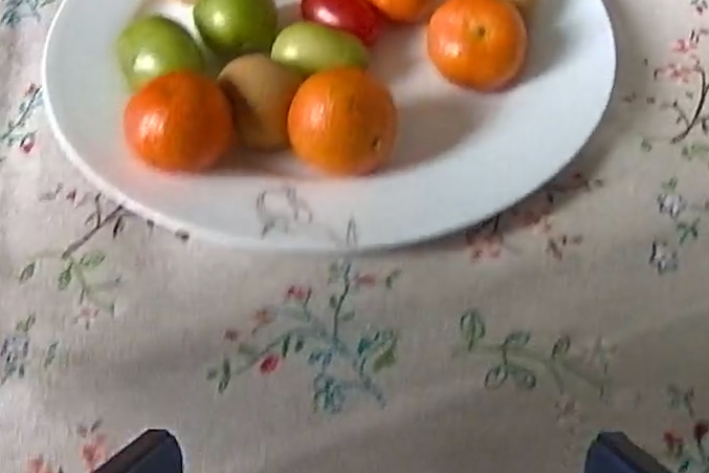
Q: To land on the orange seen at x=342, y=115, should the small red tomato seen at x=331, y=7 move up or down on screen?
A) up
B) down
A: B) down
Q: Starting at the white plate seen at x=471, y=154 in the picture, would you move down or up to reach the small red tomato seen at x=331, y=7?
A) down
B) up
A: B) up
Q: camera fixed. does the white plate seen at x=471, y=154 move left or right to get centred horizontally?
A) right
B) left
A: B) left
Q: Is the 20 millimeters opening of the gripper wide enough for the orange seen at x=342, y=115?
A) No
B) Yes
A: A) No
